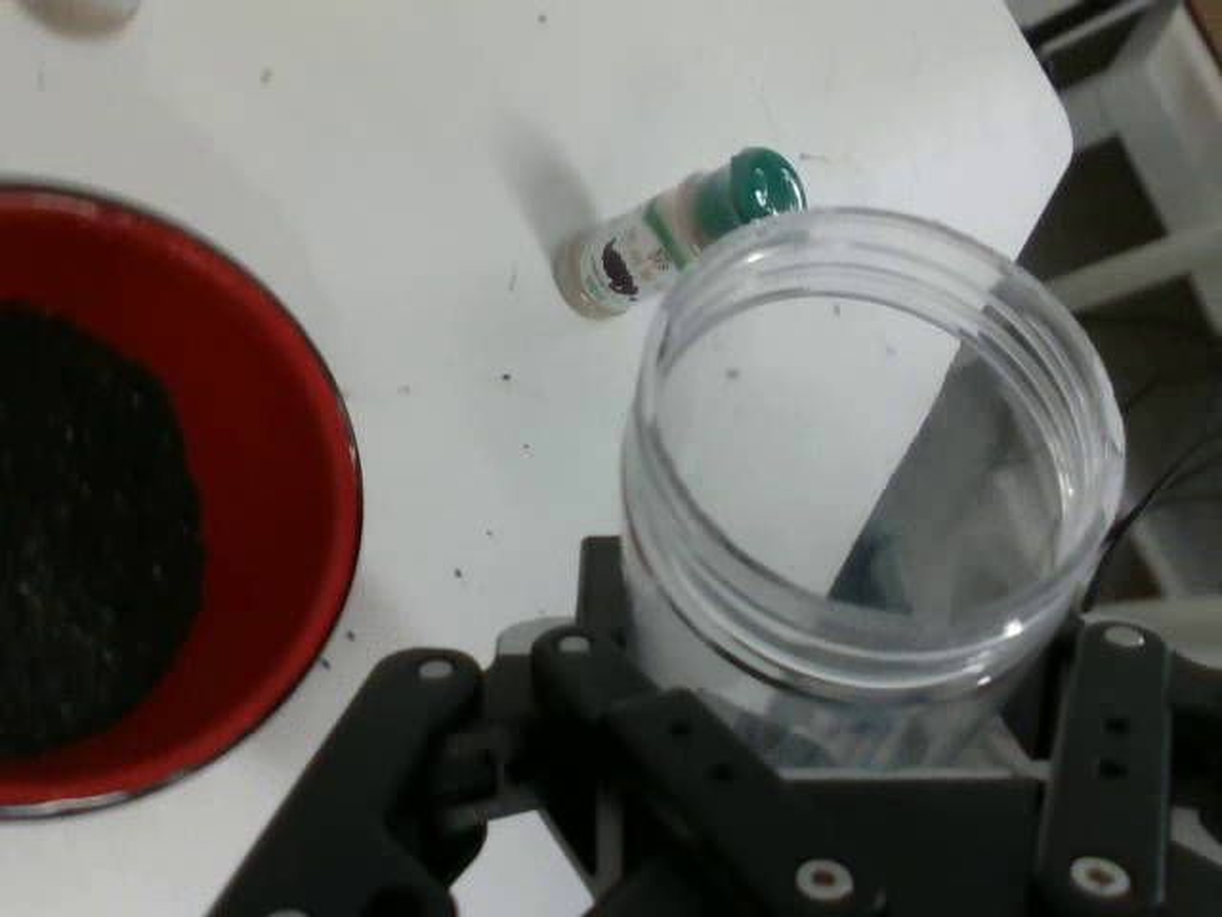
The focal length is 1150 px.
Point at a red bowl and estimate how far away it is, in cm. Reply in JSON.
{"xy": [316, 575], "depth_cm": 32.0}
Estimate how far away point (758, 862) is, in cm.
9.6
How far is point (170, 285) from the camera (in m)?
0.32
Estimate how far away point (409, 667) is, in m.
0.14
